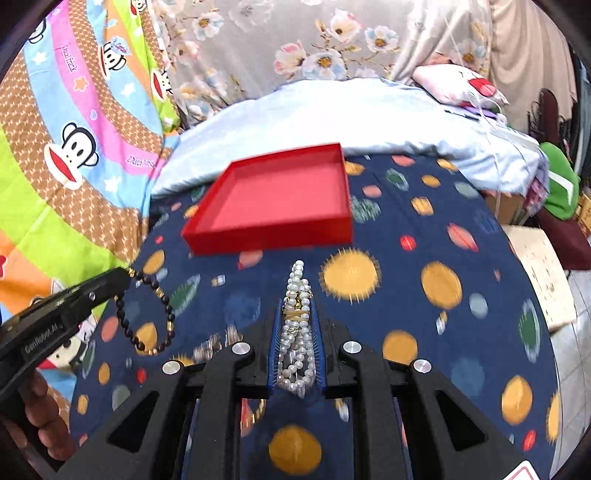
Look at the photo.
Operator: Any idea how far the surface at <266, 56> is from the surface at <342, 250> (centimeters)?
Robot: 113.6
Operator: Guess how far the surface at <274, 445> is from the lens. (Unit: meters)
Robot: 0.148
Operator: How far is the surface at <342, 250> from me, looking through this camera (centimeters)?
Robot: 28.7
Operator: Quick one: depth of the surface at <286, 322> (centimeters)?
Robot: 11.8
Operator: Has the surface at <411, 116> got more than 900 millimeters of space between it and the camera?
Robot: No.
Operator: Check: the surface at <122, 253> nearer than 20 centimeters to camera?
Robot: No.
